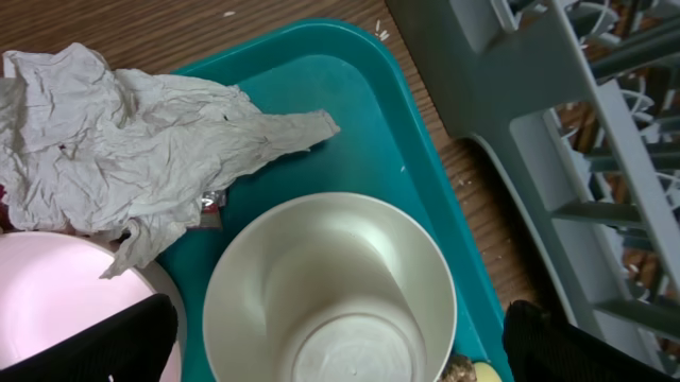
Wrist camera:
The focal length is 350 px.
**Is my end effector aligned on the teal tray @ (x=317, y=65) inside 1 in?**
no

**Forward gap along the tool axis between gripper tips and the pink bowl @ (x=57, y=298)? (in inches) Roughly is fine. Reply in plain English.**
Roughly 3 in.

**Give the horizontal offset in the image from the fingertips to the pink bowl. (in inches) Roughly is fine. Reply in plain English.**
6 in to the left, approximately.

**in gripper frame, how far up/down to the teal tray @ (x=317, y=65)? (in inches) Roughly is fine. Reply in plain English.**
The gripper should go 2 in up.

